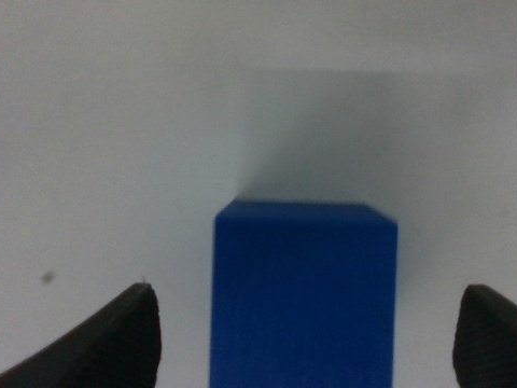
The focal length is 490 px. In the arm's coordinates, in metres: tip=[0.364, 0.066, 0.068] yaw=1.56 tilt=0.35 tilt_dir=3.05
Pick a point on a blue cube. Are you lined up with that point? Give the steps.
Blue cube: at (305, 291)
Spot straight below the gripper: (301, 321)
Offset right in the picture ≈ 0.002 m
Offset up in the picture ≈ 0.007 m
Picture right, in the arm's axes = (cos(yaw), sin(yaw)) = (cos(1.56), sin(1.56)) = (0.011, 1.000)
Picture up, in the arm's axes = (-sin(yaw), cos(yaw)) = (-1.000, 0.011)
Move = offset right × picture right + offset up × picture up = 0.002 × (0.011, 1.000) + 0.007 × (-1.000, 0.011) = (-0.007, 0.002) m
Target = tip + move = (0.364, 0.066) + (-0.007, 0.002) = (0.357, 0.068) m
Distance to move = √((-0.007)² + 0.002²) = 0.007 m
Lined up (within 0.02 m)? 0.007 < 0.02, so yes
